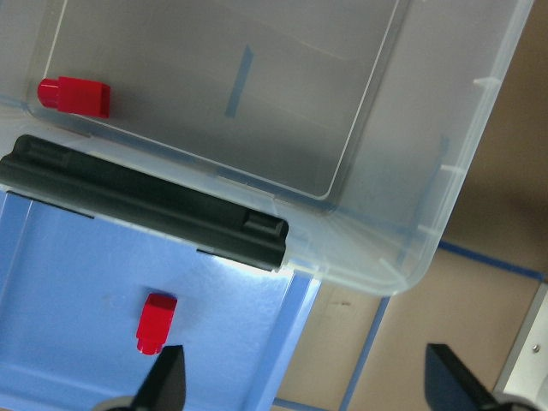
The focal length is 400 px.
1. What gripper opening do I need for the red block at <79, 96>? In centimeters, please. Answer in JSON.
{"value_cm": 3.0}
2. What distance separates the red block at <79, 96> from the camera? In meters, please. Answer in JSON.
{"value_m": 0.356}
